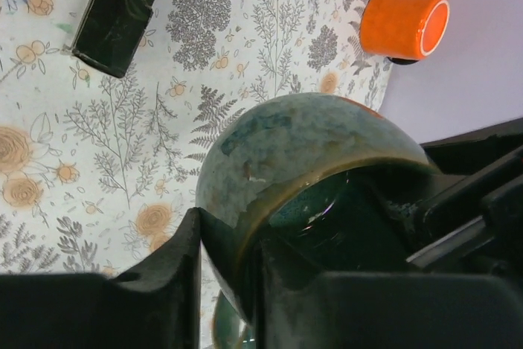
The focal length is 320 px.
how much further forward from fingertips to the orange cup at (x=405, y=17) 34.6 centimeters
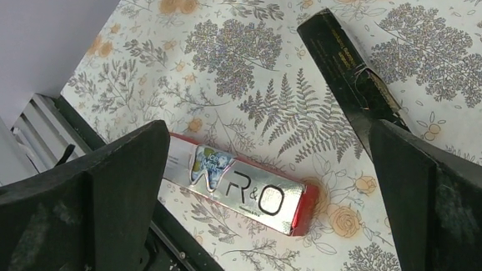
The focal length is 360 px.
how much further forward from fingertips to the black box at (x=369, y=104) 10.6 centimeters
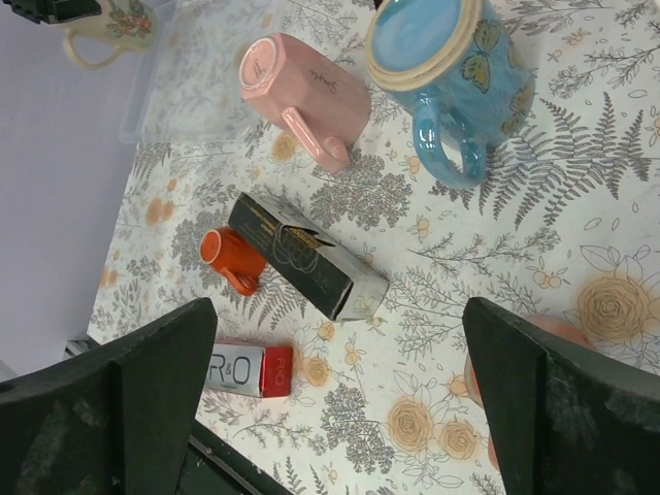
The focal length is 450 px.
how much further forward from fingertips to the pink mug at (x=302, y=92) 26.9 centimeters
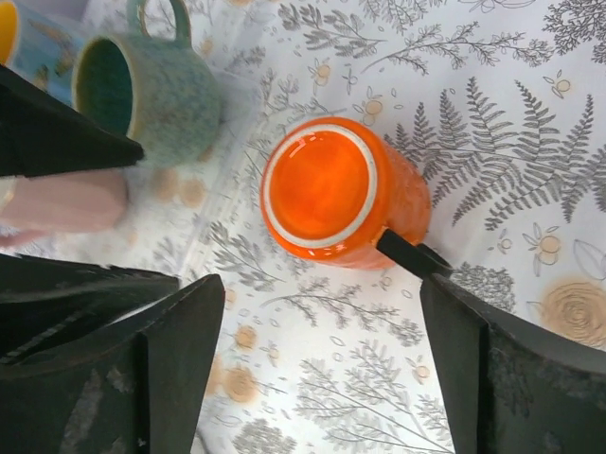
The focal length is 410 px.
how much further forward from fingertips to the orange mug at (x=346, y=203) 6.9 centimeters
